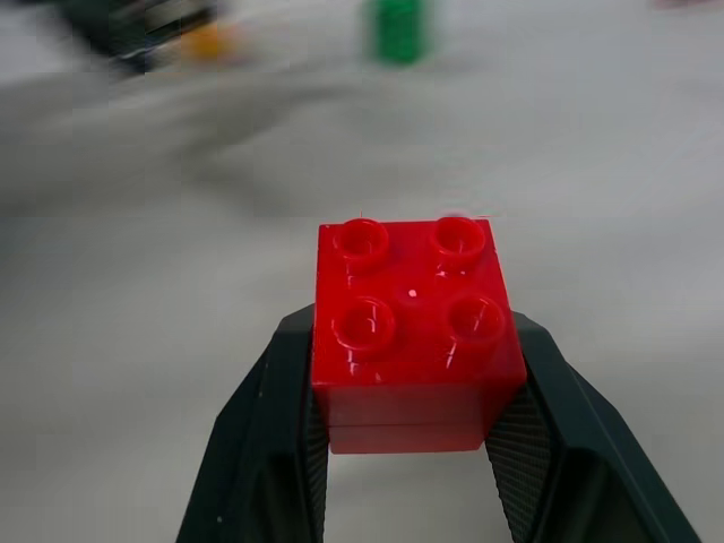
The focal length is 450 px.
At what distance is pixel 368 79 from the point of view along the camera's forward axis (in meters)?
0.279

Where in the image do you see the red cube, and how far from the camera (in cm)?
(413,339), 6.8 cm

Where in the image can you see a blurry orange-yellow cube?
[206, 43]

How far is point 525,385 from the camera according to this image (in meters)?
0.067

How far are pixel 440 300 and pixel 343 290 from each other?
16mm

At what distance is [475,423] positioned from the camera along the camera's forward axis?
0.254 feet

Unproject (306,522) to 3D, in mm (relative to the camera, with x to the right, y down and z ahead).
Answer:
(-7, 36, 63)

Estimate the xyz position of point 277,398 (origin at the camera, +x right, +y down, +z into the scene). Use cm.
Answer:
(-1.1, 1.8, 6.4)

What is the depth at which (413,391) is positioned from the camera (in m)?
0.067

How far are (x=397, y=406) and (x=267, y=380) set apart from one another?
0.82 inches

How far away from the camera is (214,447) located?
6.1 centimetres

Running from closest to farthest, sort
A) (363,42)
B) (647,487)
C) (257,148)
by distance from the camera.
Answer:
(647,487) → (257,148) → (363,42)

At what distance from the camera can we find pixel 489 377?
0.065 m

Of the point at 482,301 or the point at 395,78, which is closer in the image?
the point at 482,301

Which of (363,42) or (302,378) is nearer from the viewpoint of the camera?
(302,378)

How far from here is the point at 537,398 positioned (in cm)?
6.5

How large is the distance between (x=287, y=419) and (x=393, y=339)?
19mm

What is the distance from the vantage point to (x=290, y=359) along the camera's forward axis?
0.072 metres
